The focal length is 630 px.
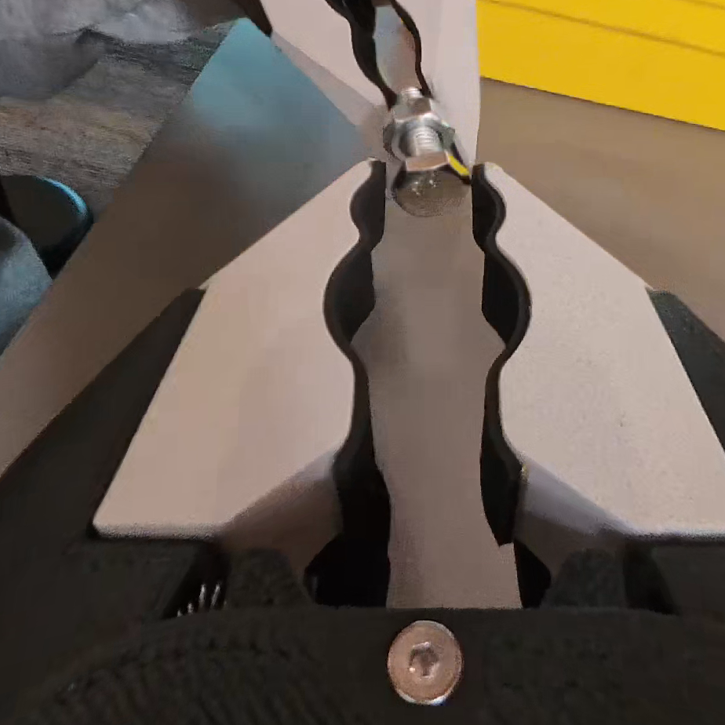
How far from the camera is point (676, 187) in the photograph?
31.5cm

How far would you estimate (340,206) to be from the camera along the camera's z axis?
113 millimetres

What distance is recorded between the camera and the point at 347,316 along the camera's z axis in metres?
0.109

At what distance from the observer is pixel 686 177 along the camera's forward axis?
322mm

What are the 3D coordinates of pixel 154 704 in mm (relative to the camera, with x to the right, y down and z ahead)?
(-15, 24, 57)

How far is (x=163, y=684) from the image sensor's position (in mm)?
58

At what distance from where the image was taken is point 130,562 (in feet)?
0.228

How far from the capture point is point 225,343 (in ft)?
0.296

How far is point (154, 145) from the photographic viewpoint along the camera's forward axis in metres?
0.281

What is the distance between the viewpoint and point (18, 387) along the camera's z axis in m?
0.211
